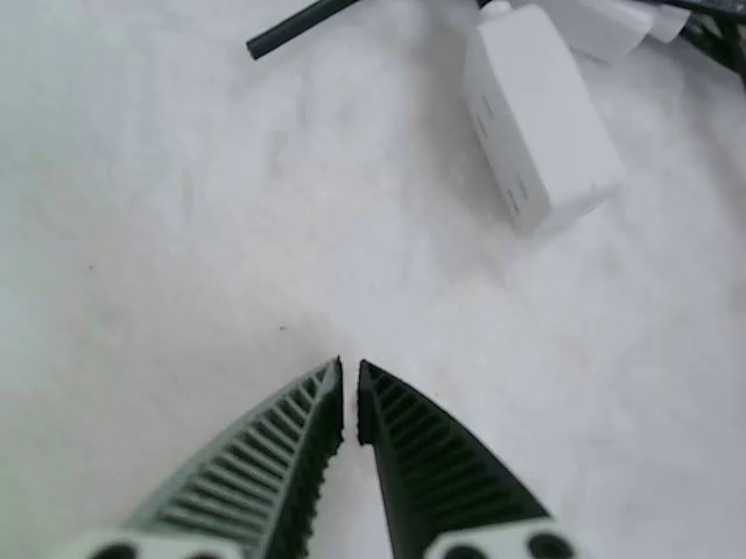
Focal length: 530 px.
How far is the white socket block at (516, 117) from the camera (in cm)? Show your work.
Actual size ≈ 3.2 cm
Opposite edges: (478, 136), (584, 87)
Size in pixels = √((584 - 478)² + (136 - 87)²) = 117 px
Depth = focal length · actual size / size in pixels = 530 · 3.2 / 117 = 14.5 cm
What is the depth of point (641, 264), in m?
0.155
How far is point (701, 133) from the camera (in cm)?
15.7
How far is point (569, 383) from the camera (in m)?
0.153
